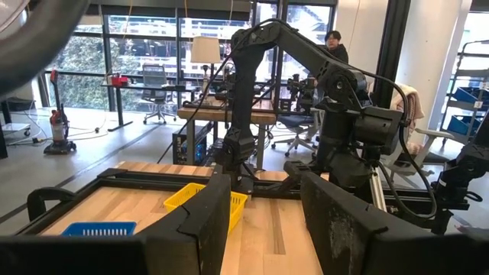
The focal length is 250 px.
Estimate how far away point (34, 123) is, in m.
3.944
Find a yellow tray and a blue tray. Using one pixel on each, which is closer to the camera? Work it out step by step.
Yellow tray: pixel (237, 209), depth ≈ 51.8 cm
Blue tray: pixel (118, 228), depth ≈ 42.9 cm
Compare the depths: 42.9 < 51.8
Answer: blue tray
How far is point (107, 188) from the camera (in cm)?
67.7
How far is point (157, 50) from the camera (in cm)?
447.3
